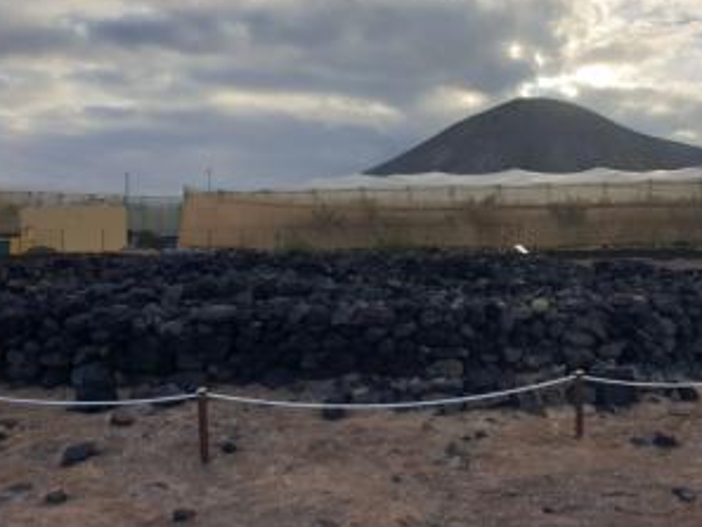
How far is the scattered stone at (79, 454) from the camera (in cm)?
996.1
